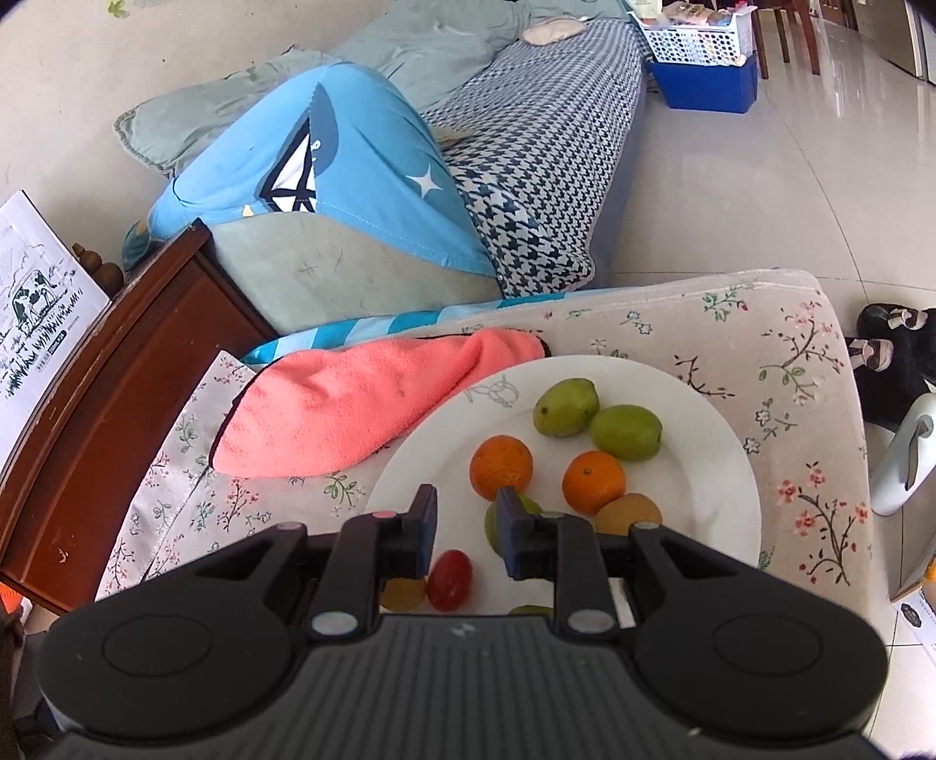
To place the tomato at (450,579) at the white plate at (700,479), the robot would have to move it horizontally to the right in the image.
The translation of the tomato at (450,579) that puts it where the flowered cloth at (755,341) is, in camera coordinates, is 18 cm to the right, 11 cm up and 3 cm forward.
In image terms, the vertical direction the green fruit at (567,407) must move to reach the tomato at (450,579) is down.
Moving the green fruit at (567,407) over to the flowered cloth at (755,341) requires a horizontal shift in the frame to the right.
